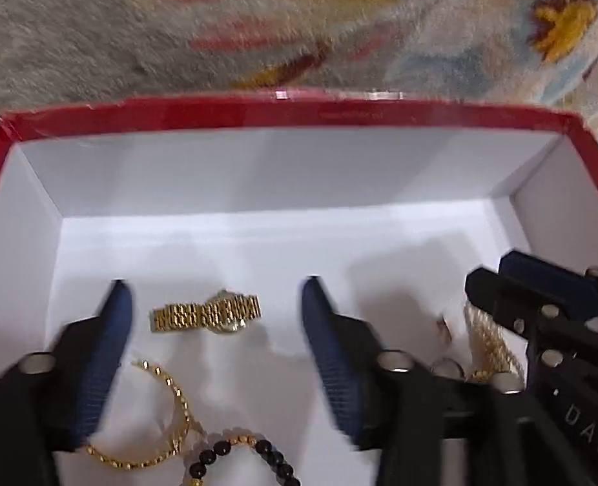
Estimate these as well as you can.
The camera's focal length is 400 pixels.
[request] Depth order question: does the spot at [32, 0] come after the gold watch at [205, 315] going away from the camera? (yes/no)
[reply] No.
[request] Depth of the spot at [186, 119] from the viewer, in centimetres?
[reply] Around 16.0 centimetres.
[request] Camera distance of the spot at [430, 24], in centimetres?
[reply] Around 18.3 centimetres.
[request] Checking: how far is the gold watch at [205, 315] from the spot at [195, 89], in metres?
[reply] Around 0.117 metres.
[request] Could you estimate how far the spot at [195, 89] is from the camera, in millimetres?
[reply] Around 186 millimetres.
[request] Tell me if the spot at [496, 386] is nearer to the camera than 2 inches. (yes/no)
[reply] No.
